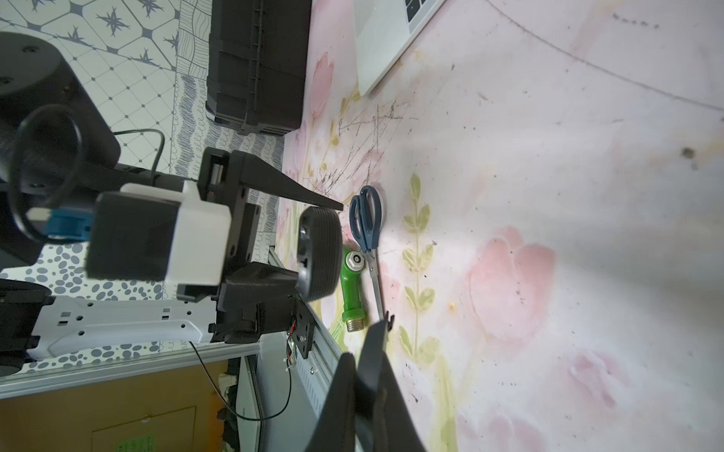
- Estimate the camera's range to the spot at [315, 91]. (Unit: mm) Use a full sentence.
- From where the picture was taken, the spot at [315, 91] is about 505 mm away.
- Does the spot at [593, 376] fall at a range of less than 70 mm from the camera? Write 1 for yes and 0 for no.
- 0
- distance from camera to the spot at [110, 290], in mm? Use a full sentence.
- Along the camera's viewing axis, the spot at [110, 290] is 621 mm out.
